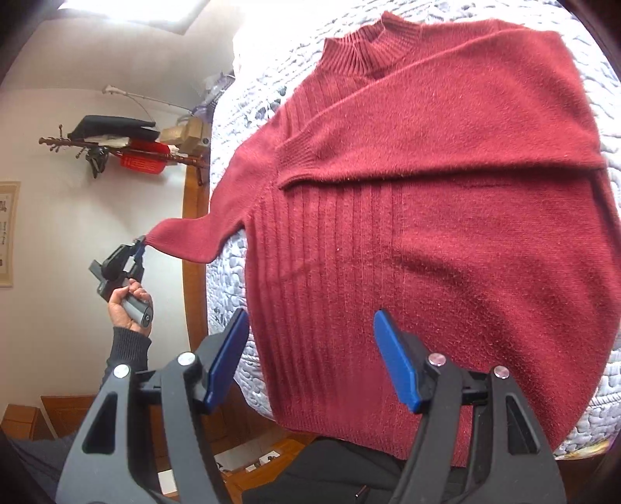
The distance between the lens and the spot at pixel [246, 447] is 179.4 cm.
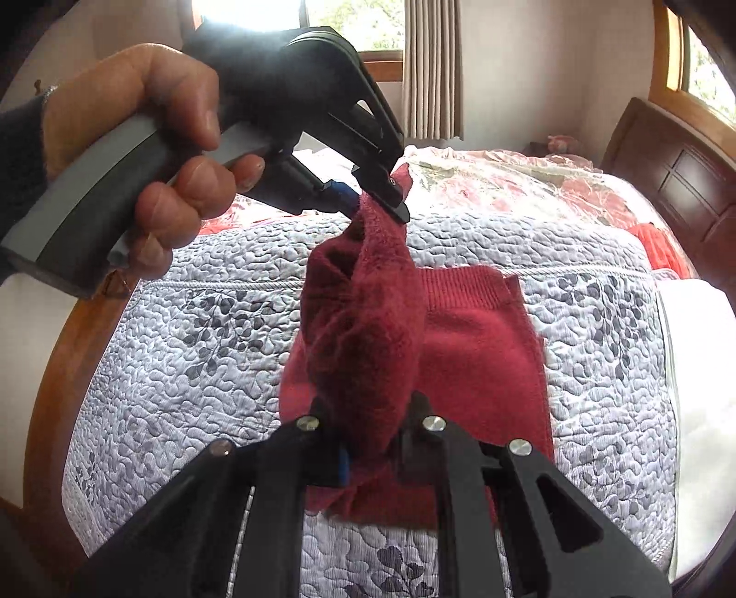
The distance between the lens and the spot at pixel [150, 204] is 6.1 cm.
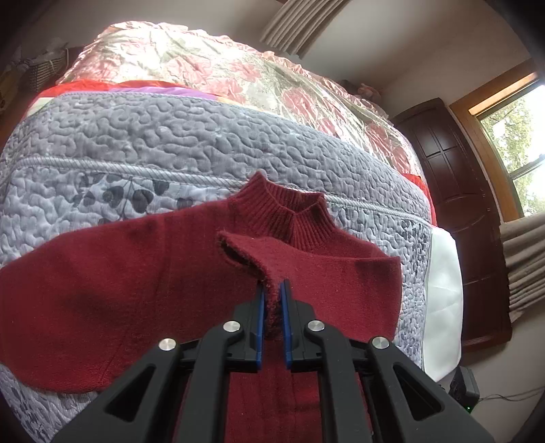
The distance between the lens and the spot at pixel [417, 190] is 51.0 cm.
